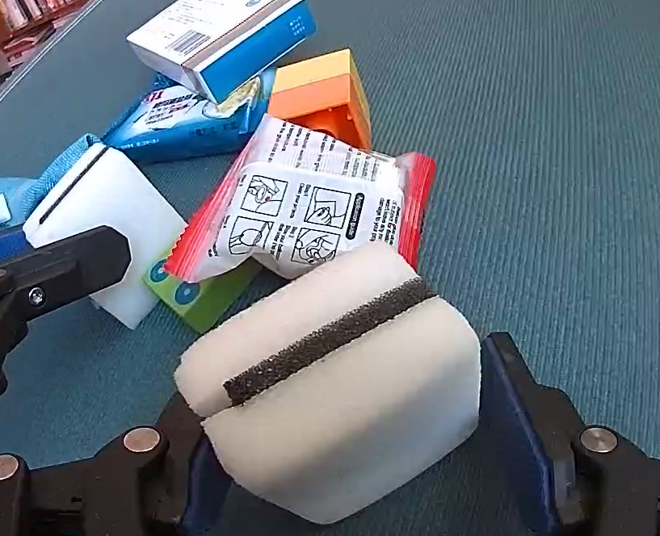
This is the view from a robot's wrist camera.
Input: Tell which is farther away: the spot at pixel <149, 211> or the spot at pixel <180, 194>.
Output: For the spot at pixel <149, 211> versus the spot at pixel <180, 194>, the deeper object is the spot at pixel <180, 194>.
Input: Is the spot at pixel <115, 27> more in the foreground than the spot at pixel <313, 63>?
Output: No.
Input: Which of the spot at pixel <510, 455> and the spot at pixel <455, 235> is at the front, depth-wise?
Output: Checking the spot at pixel <510, 455> against the spot at pixel <455, 235>, the one with less depth is the spot at pixel <510, 455>.
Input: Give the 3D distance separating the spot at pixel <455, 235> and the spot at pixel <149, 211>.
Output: The estimated distance from the spot at pixel <149, 211> to the spot at pixel <455, 235> is 10.1cm.
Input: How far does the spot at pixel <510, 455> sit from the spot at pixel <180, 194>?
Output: From the spot at pixel <180, 194> to the spot at pixel <510, 455> it is 17.1cm.
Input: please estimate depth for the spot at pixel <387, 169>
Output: The picture puts the spot at pixel <387, 169> at a depth of 13.9cm.
